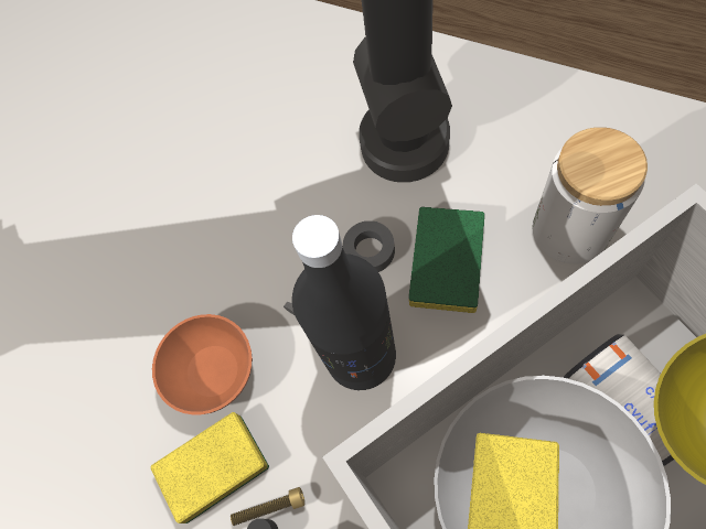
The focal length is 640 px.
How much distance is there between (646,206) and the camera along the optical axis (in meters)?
0.71

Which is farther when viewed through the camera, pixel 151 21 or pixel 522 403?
pixel 151 21

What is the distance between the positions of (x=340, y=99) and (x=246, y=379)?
1.243 feet

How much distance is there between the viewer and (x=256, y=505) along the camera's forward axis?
2.048 feet

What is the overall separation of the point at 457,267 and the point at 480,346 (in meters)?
0.19

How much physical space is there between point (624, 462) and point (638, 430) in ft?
0.18

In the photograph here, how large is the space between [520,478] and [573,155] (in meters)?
0.29

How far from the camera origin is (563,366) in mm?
651

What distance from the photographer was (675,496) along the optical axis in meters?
0.59

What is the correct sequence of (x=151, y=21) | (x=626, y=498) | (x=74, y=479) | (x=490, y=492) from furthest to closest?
(x=151, y=21) → (x=74, y=479) → (x=626, y=498) → (x=490, y=492)

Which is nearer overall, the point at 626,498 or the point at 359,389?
the point at 626,498

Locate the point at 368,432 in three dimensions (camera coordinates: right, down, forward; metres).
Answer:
(0.012, 0.128, 0.483)

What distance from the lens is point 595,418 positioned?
57.6 centimetres

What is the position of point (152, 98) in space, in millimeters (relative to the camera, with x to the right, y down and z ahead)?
(-266, -220, 845)

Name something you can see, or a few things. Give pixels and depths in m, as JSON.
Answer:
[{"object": "jar", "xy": [588, 194], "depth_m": 0.565}, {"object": "bolt", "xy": [270, 507], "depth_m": 0.619}, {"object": "bottle", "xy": [342, 306], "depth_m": 0.469}]

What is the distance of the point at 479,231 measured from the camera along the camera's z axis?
2.278 feet

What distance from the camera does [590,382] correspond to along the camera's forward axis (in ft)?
1.91

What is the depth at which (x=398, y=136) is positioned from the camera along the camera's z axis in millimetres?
674
